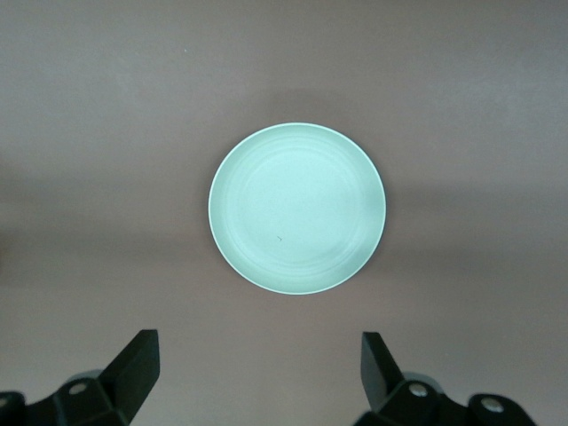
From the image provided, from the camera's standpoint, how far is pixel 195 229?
0.47 meters

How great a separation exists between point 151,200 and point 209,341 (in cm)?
22.7

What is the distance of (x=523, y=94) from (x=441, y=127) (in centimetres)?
10.2

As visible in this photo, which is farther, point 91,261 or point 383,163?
point 91,261

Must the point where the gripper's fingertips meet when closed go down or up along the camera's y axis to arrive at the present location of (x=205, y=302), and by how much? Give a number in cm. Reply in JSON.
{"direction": "down", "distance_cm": 6.8}

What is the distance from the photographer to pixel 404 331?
497mm

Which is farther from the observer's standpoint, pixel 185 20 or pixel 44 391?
pixel 44 391

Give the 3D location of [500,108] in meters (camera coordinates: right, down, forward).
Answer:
(0.263, -0.130, 0.419)

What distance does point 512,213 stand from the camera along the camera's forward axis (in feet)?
1.48

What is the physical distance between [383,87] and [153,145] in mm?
302

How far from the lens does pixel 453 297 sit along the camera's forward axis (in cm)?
48.1

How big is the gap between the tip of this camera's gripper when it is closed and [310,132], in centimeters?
31.0

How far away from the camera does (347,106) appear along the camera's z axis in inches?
16.76

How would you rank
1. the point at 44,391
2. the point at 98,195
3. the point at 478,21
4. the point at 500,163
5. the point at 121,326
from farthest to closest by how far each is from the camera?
the point at 44,391, the point at 121,326, the point at 98,195, the point at 500,163, the point at 478,21

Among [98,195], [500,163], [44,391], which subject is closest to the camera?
[500,163]

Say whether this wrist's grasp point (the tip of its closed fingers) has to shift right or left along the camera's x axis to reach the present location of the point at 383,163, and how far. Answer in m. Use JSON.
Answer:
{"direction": "right", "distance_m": 0.136}

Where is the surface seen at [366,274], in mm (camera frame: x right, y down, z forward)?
(112, 84, 478)

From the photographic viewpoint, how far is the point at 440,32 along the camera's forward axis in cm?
40.1

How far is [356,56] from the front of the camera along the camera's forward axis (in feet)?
1.35

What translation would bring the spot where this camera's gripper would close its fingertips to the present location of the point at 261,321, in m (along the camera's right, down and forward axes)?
(-0.026, 0.098, 0.340)

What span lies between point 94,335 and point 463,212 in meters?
0.57

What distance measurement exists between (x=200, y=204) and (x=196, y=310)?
16.0cm

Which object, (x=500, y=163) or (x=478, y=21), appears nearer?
(x=478, y=21)

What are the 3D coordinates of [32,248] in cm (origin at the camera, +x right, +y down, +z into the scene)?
(-36.7, 4.9, 49.1)

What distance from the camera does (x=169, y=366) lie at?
0.53 m

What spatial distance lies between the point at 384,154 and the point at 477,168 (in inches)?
4.72

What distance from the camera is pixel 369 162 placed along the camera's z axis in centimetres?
42.2
